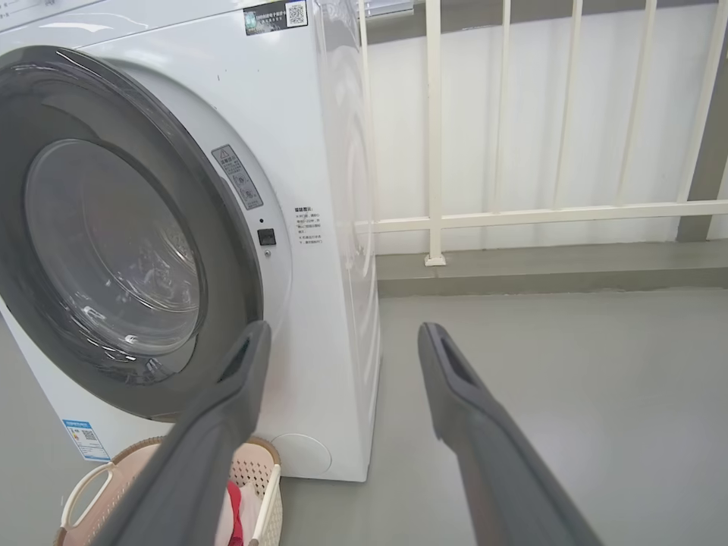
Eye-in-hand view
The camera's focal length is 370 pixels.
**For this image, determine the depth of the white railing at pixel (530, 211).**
It's roughly 136.0 cm from the lens.

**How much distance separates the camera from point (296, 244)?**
Looks like 47.4 cm.

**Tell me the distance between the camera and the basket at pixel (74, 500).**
About 47.6 cm from the camera.

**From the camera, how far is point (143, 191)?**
About 48.7 cm.

